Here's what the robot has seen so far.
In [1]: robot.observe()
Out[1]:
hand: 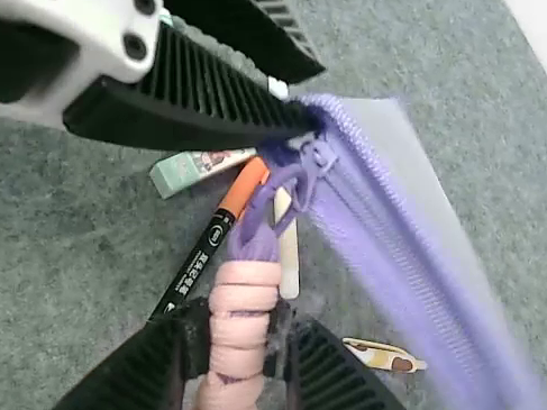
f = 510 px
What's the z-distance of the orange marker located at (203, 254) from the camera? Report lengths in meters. 0.257 m
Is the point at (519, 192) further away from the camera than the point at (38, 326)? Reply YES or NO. YES
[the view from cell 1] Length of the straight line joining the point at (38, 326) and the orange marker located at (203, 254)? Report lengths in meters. 0.081 m
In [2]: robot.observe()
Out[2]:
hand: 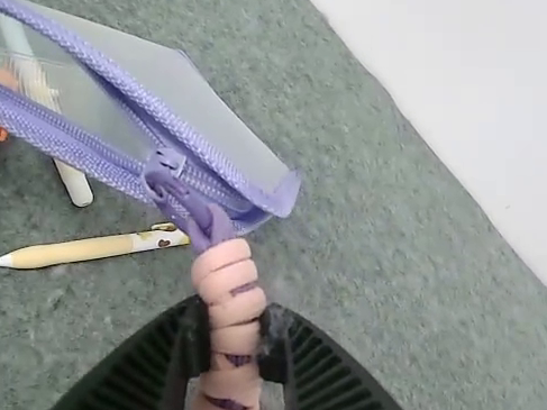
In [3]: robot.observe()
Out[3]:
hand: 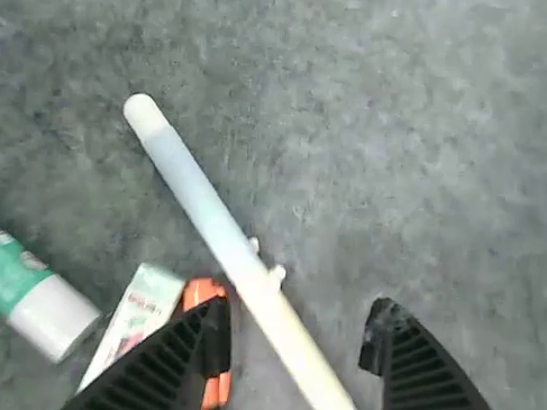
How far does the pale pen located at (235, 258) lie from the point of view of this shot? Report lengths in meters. 0.174 m
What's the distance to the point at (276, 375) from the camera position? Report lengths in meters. 0.177 m
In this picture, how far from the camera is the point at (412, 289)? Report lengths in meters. 0.180 m
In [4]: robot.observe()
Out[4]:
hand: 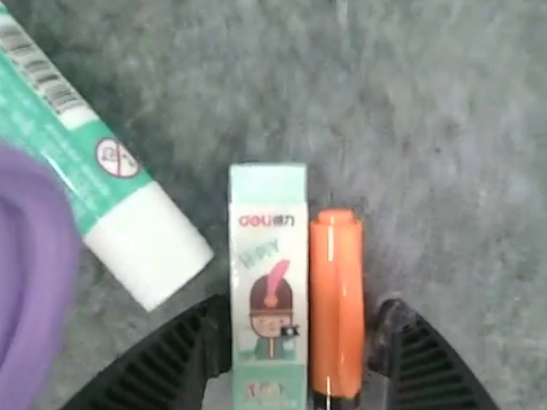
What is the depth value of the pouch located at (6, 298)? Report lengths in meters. 0.123 m
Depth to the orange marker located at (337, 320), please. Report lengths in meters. 0.111 m
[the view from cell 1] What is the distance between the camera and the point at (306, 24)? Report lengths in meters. 0.354 m
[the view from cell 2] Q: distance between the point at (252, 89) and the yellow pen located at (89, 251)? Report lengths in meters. 0.202 m
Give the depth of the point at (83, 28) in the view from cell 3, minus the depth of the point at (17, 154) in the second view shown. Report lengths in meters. -0.076 m
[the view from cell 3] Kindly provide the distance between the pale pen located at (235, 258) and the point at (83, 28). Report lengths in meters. 0.102 m
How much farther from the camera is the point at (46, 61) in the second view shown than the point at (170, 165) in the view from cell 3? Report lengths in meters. 0.114 m
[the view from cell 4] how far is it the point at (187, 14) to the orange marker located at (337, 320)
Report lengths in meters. 0.079 m
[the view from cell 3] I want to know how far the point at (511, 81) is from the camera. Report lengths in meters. 0.188 m
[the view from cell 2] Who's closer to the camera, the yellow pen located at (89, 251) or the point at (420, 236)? the yellow pen located at (89, 251)
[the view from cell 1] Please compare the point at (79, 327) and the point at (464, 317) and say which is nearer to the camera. the point at (464, 317)
